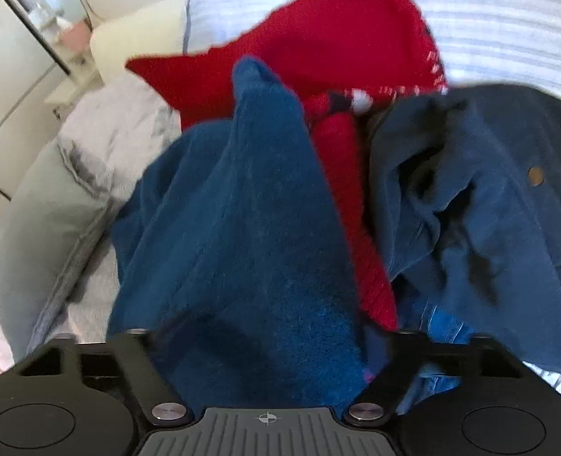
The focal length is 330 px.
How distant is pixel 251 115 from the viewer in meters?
0.162

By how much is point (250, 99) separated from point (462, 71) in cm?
23.4

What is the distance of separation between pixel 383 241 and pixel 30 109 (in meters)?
2.083

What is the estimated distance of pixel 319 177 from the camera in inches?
5.87

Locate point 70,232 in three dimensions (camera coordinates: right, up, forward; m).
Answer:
(-0.379, -0.007, 0.516)

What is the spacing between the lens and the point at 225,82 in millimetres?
376

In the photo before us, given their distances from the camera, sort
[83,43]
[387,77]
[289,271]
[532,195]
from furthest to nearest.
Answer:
1. [83,43]
2. [387,77]
3. [532,195]
4. [289,271]

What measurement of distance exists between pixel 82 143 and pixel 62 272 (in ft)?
0.958

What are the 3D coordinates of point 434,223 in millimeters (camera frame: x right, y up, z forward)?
(88, 3, 177)

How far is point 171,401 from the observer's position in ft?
0.194

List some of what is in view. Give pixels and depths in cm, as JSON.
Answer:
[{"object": "grey pillow", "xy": [43, 229], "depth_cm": 51.1}, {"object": "navy shirt", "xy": [492, 215], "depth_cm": 13.7}, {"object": "red knit sweater", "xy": [313, 44], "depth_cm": 31.9}]

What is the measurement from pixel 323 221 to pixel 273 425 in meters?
0.098

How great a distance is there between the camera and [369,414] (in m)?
0.056

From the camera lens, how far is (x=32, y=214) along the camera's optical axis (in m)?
0.517

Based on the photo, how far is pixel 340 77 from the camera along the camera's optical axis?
1.019 ft

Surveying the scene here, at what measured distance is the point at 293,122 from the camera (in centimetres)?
16.0

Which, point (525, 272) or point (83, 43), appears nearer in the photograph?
point (525, 272)
